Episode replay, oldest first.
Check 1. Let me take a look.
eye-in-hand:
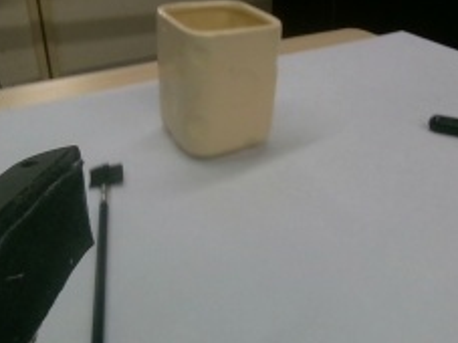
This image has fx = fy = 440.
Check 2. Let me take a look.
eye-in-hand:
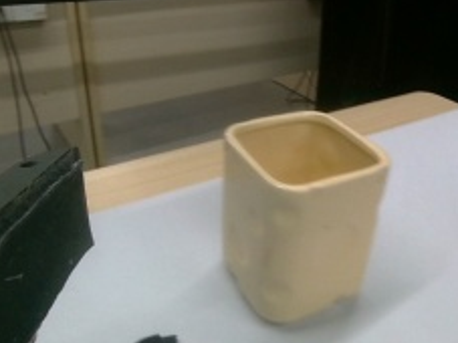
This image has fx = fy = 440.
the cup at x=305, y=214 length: 0.13 m
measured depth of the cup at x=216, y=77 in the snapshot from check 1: 0.32 m
